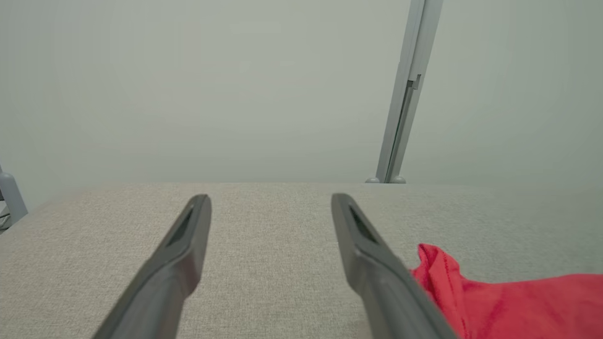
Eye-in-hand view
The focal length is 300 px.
Input: Guess how far the spot at pixel x=299, y=237 is from the lens. Use cm. A rough figure will do. Format: JSON
Output: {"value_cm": 35}
Input: Given the spot at pixel x=237, y=236 and the spot at pixel x=485, y=42, return the one closer to the camera. Format: JSON
Output: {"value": "spot at pixel x=237, y=236"}
Input: Work out whether the spot at pixel x=49, y=95 or the spot at pixel x=563, y=243 is the more distant one. Format: JSON
Output: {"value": "spot at pixel x=49, y=95"}
Input: Camera distance of the spot at pixel x=191, y=179? Use cm. A rough figure will do. Format: JSON
Output: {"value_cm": 77}
Input: So how far away from us is the spot at pixel x=192, y=59 in this picture? Use cm. A rough figure will do. Format: JSON
Output: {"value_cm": 66}
